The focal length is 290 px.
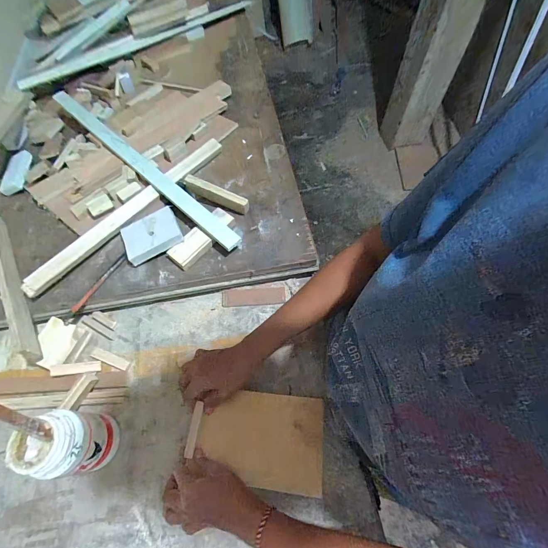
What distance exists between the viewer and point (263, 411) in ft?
1.33

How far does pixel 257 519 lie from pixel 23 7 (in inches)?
57.70

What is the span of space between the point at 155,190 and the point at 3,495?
1.836ft

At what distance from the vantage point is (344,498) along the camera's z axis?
38.9cm

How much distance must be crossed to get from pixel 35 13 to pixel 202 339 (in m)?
1.22

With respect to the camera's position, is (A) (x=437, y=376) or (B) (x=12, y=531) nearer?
(A) (x=437, y=376)

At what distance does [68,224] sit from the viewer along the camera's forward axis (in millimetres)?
569

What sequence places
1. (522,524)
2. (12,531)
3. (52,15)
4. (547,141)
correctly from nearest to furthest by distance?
1. (522,524)
2. (547,141)
3. (12,531)
4. (52,15)

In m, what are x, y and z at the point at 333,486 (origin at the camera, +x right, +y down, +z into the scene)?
(0.083, 0.301, 0.396)

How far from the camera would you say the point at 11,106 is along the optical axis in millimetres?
762

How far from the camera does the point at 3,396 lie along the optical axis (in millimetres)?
445

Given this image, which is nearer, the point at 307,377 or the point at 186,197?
the point at 307,377

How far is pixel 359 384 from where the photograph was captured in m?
0.31

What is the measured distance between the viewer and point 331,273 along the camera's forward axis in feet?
1.27

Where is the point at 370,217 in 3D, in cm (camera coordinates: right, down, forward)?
(54.7, -31.6, 178.0)

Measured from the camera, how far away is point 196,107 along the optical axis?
67.9 centimetres

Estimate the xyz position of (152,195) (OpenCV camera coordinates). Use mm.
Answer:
(-244, -153, 578)

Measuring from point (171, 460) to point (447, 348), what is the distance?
1.358ft

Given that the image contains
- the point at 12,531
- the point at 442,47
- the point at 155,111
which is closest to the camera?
the point at 12,531

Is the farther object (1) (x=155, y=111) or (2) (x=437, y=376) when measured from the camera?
(1) (x=155, y=111)

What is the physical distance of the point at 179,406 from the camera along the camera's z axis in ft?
1.48

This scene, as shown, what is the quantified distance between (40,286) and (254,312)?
0.37m

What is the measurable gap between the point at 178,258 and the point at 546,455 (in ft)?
1.60
